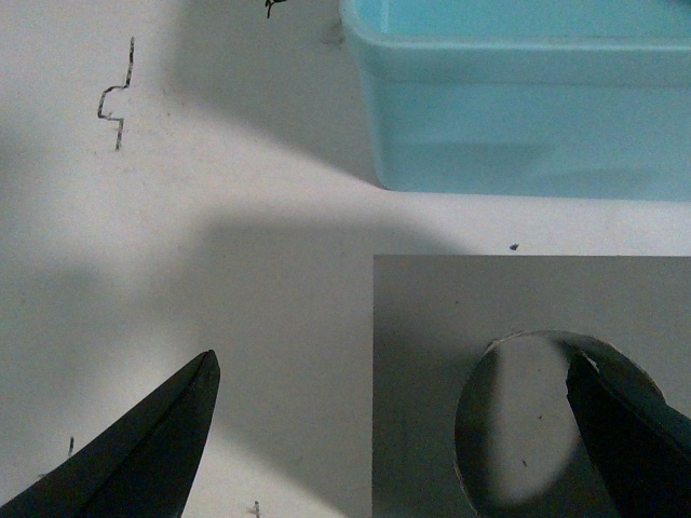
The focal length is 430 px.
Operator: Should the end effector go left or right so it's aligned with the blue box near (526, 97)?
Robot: Right
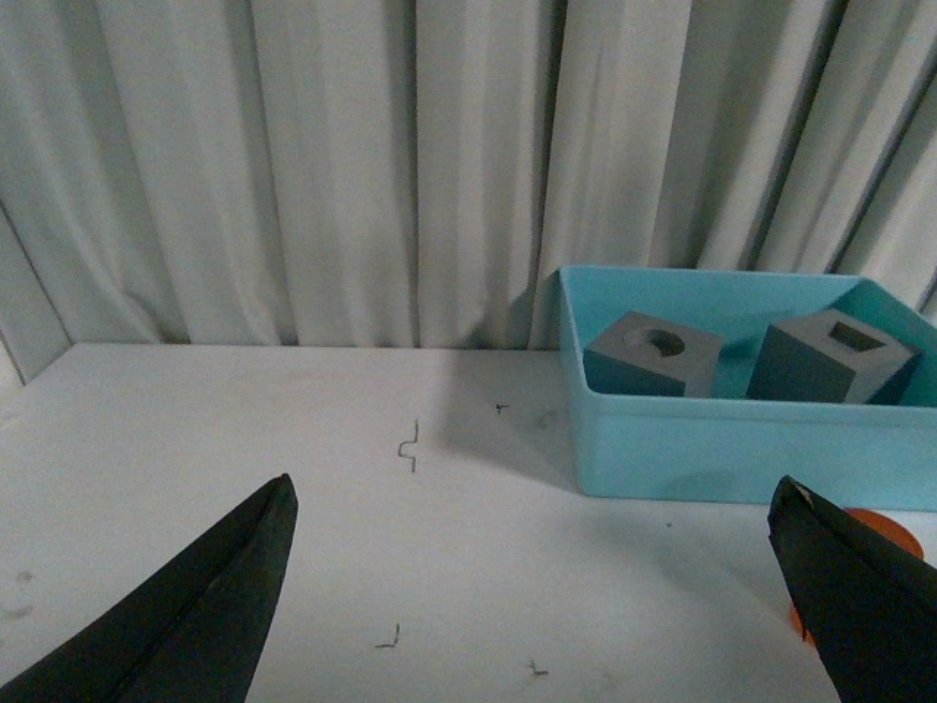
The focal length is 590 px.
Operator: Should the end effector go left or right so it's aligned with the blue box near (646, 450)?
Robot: Right
